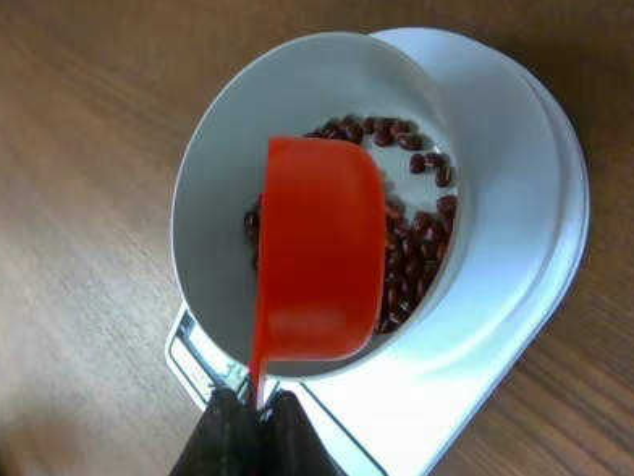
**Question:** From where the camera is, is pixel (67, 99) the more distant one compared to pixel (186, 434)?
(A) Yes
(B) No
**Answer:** A

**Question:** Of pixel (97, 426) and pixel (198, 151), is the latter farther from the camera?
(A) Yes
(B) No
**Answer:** B

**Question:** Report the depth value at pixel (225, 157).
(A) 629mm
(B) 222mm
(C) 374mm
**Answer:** B

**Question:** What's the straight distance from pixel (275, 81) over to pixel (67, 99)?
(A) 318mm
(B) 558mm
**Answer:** A

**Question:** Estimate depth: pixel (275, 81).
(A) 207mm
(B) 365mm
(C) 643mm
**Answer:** A

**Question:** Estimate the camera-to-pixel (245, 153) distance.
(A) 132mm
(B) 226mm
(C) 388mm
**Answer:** B

